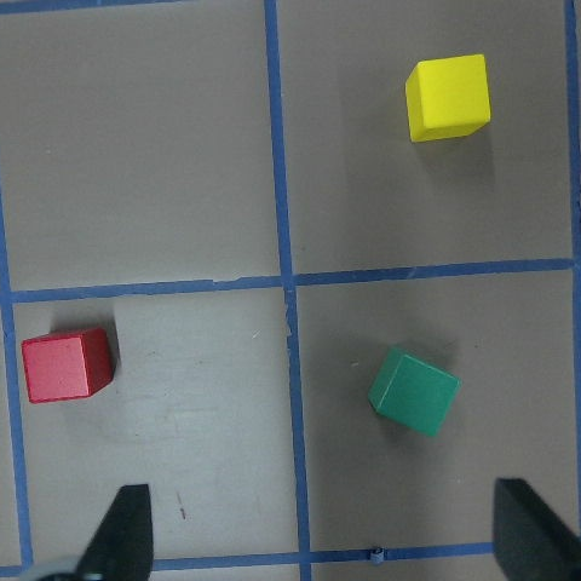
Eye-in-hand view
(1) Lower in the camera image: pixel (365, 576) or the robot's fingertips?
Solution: Pixel (365, 576) is lower in the camera image.
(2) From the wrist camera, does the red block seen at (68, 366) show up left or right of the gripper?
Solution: From what I can see, left.
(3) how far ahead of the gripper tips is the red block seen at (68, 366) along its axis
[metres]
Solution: 0.265 m along the approach axis.
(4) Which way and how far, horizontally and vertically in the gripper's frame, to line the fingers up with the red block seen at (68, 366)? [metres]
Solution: Move the gripper 0.172 m left and 0.029 m down.
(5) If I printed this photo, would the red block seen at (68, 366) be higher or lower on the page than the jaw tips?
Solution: The red block seen at (68, 366) is higher in the photo.
